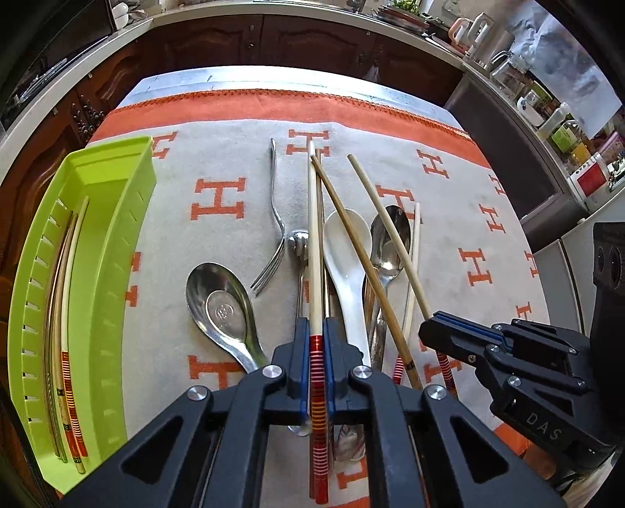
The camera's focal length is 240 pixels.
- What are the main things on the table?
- Chopsticks, spoons, a fork and a green tray
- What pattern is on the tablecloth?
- It has orange H-shaped markings scattered over a pale background, with an orange border.
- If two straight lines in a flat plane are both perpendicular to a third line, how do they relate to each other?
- They are parallel to each other.
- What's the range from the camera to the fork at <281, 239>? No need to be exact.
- 185 millimetres.
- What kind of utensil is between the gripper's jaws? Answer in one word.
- Chopsticks
